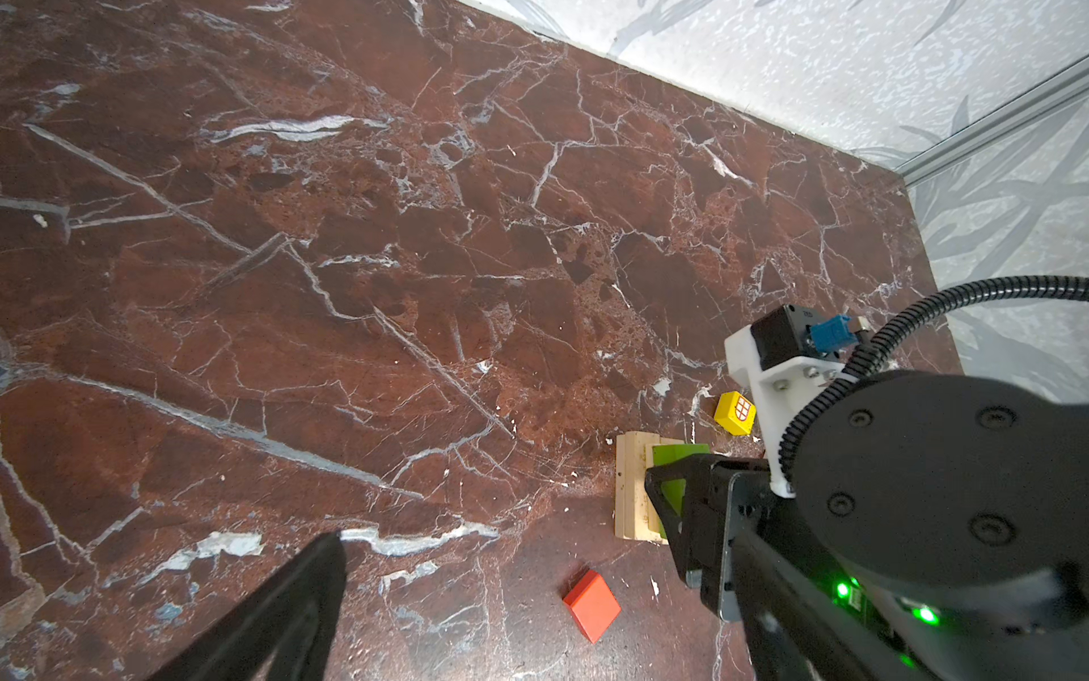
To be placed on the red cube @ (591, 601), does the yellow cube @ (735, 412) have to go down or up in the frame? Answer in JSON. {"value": "down"}
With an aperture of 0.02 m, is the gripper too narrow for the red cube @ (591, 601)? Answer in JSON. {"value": true}
